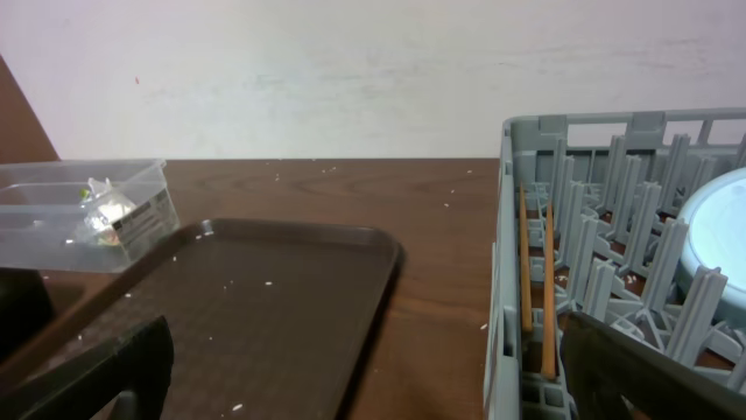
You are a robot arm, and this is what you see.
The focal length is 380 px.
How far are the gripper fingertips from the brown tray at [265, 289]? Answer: 12.3 inches.
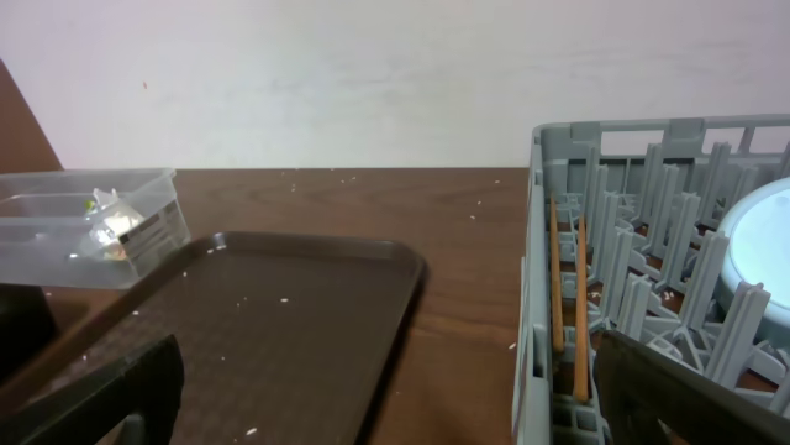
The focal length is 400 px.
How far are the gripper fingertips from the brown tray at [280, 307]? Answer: 12.3 inches.
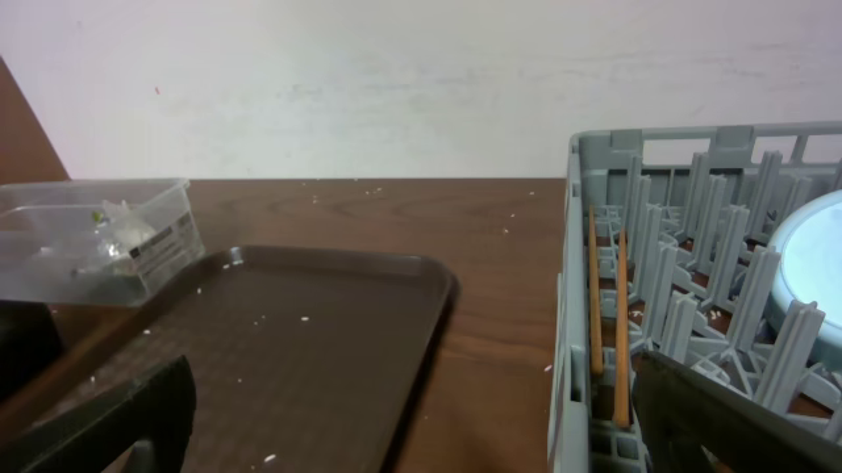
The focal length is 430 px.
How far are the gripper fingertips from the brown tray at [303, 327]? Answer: 12.2 inches.
